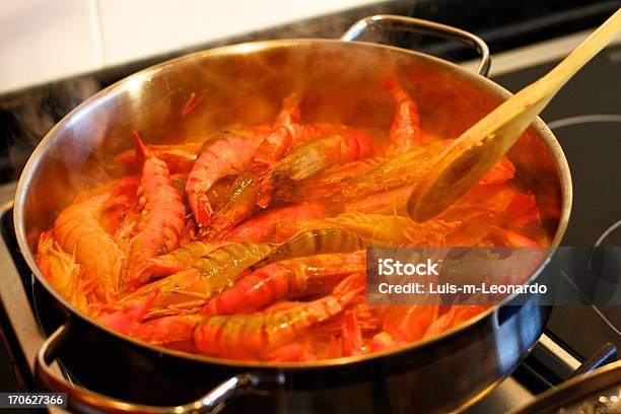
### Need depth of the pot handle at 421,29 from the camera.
78.6 centimetres

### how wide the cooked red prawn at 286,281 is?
2.0 centimetres

